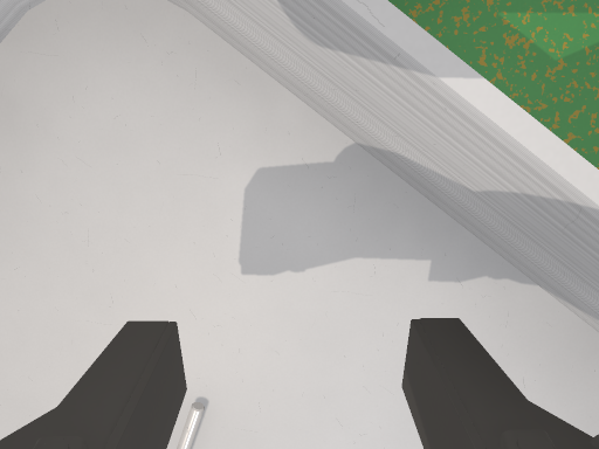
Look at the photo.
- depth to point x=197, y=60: 5 inches
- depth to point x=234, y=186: 5 inches
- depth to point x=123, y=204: 5 inches
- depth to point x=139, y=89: 5 inches
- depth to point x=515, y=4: 5 inches
